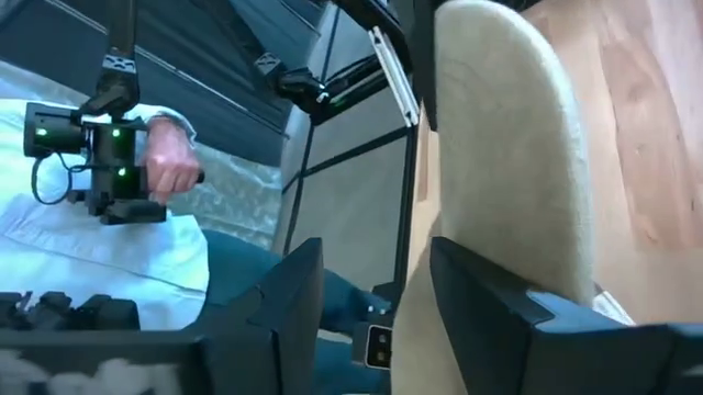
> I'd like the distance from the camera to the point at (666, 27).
About 32.5 centimeters
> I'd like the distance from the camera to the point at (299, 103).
About 71.9 centimeters
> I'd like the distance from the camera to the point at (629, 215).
About 29.2 centimeters
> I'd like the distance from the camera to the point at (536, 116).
About 7.4 centimeters
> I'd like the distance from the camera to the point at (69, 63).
About 193.7 centimeters
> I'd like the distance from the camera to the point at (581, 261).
About 6.9 centimeters
